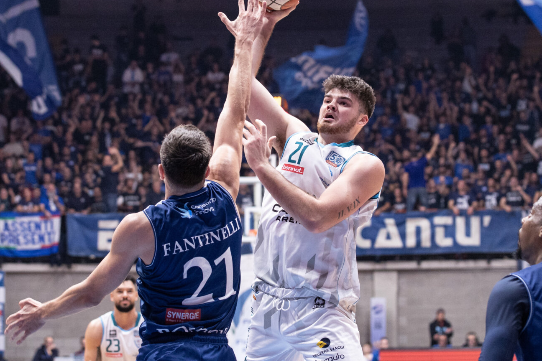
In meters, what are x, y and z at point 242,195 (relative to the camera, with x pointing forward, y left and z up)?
(14.87, 0.61, -0.32)

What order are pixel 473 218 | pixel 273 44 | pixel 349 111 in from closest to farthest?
pixel 349 111 → pixel 473 218 → pixel 273 44

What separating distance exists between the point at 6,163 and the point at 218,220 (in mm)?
15008

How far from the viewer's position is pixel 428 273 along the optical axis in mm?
15486

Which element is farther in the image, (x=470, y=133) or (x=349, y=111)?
(x=470, y=133)

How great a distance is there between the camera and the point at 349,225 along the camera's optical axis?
4237 mm

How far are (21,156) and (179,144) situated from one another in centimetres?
1514

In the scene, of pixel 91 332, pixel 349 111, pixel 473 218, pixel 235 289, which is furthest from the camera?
pixel 473 218

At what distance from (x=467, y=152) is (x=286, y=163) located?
45.5ft

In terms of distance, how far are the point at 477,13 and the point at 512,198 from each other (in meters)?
9.47

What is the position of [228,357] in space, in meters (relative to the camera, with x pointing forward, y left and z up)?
(3.48, 0.22, -0.90)

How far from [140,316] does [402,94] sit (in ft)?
44.1

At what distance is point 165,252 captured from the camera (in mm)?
3326

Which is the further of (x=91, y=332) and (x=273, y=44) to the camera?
(x=273, y=44)

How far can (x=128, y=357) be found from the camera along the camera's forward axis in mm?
7112

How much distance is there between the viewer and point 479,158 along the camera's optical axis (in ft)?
56.1

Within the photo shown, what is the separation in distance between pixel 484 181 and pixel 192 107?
8149 mm

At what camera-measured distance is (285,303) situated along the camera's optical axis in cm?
406

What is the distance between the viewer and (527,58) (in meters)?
20.9

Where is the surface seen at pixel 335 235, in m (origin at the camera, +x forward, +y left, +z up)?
(4.12, -0.39, -0.33)

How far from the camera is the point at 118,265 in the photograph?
131 inches

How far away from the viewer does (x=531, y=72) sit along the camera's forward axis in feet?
65.1

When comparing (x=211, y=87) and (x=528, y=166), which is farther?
(x=211, y=87)
